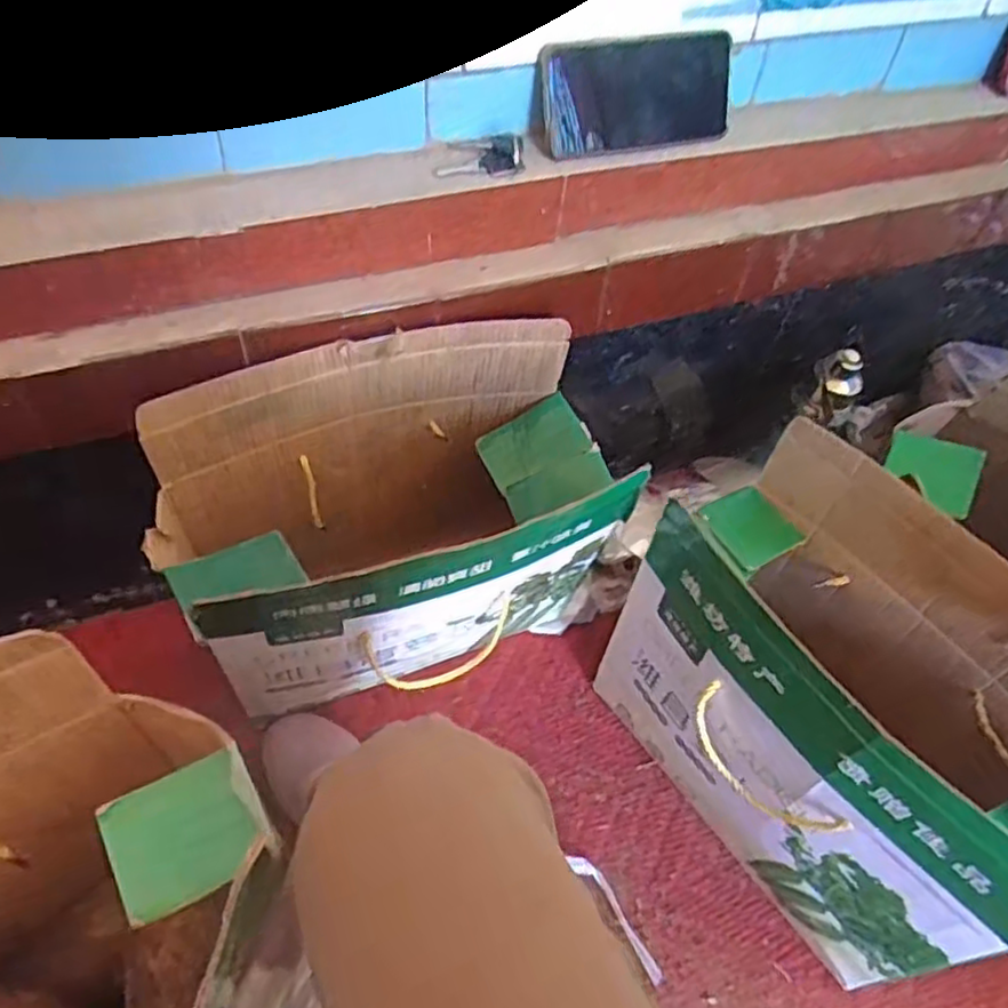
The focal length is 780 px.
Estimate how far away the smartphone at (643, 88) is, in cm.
59.0
